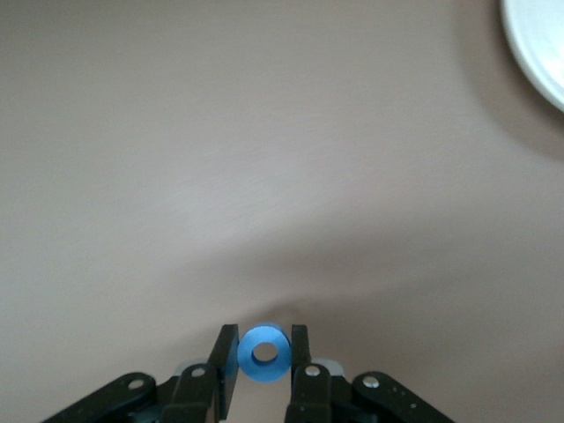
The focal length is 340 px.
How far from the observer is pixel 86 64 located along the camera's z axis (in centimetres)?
23.3

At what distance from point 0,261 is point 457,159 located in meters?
0.32

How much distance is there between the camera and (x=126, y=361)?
23.2 cm

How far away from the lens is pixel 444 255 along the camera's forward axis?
0.24 metres

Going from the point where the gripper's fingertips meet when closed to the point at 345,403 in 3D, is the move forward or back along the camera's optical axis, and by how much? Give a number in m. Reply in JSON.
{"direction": "back", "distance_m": 0.057}

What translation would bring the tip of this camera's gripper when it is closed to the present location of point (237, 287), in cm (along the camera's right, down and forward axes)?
(-2.2, -1.3, 6.9)

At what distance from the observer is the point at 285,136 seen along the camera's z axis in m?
0.23

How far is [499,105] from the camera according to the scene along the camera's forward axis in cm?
23.7

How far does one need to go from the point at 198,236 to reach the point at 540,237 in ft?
0.78

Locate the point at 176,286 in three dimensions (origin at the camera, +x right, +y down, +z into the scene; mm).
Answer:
(-74, 49, 233)

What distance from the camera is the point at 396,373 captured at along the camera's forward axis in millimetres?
234

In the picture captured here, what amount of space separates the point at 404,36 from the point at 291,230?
6.16 inches

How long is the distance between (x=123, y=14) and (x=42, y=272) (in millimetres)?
187

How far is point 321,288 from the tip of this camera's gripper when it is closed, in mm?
79

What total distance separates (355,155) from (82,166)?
18.8cm

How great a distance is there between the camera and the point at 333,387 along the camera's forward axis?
116 millimetres

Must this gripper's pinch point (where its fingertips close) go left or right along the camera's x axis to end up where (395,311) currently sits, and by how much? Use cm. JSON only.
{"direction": "right", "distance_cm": 8.6}

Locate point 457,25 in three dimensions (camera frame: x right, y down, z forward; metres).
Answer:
(0.121, -0.133, 0.237)

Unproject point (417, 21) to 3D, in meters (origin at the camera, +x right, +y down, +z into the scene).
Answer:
(0.093, -0.136, 0.237)

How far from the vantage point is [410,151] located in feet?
0.78

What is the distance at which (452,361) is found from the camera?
235 millimetres

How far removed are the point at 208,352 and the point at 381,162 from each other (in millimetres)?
176
